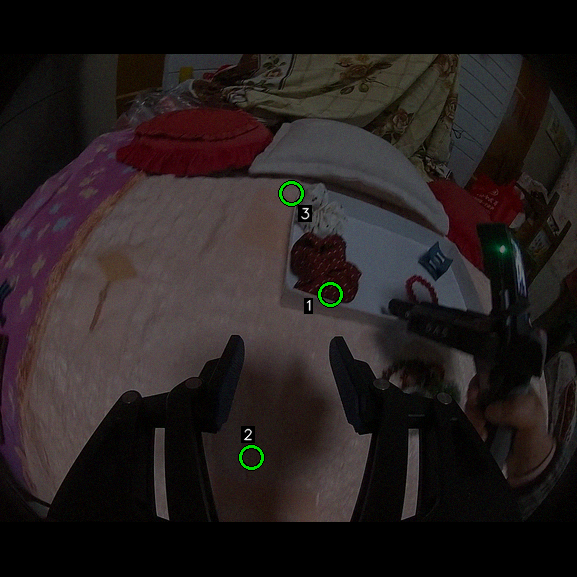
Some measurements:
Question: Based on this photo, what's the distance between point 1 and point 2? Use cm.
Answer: 16.9 cm

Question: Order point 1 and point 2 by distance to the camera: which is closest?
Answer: Point 2

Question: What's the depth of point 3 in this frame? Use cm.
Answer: 34.5 cm

